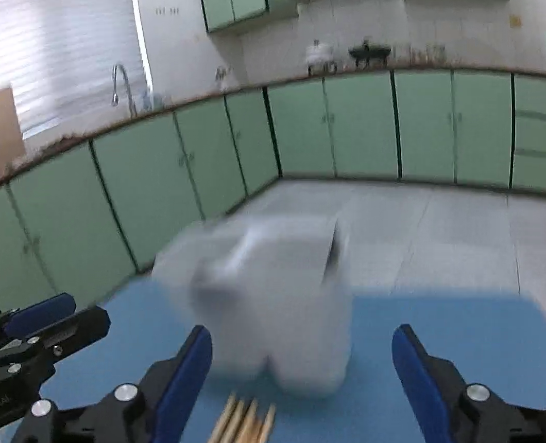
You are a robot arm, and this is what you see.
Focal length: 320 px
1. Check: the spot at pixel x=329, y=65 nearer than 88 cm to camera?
no
